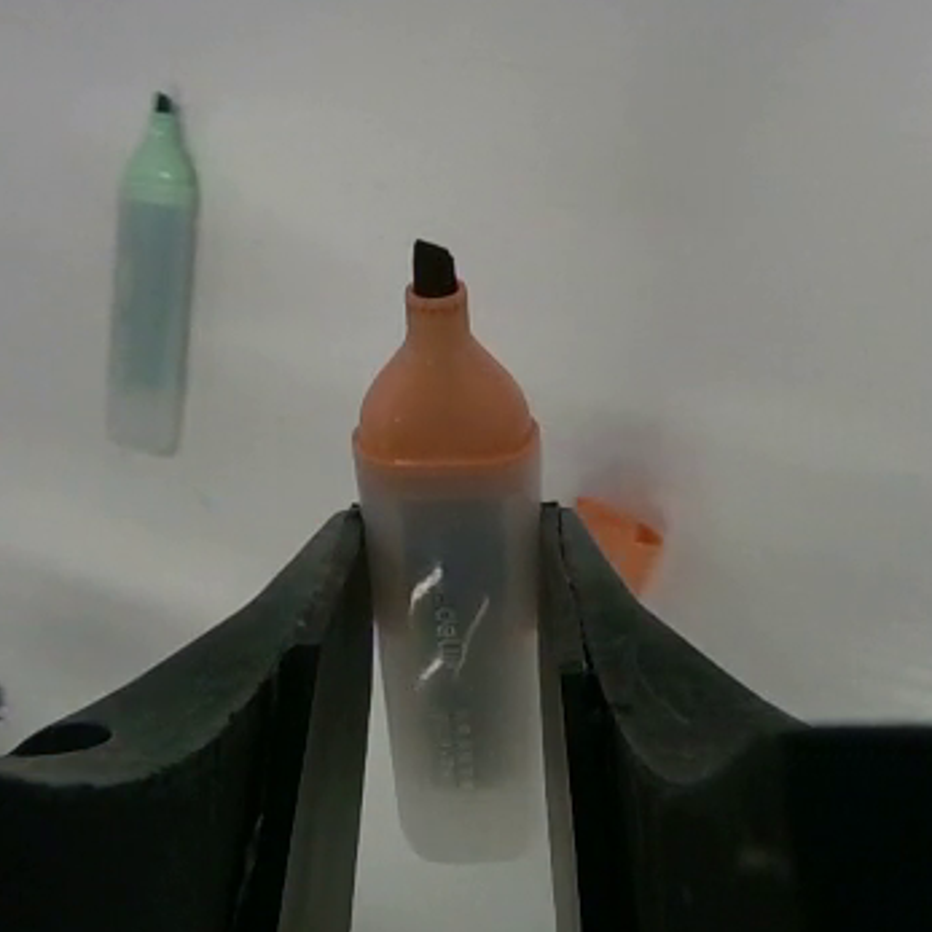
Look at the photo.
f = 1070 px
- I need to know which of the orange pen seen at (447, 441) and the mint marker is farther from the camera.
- the mint marker
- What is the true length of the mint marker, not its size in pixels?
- 10.7 centimetres
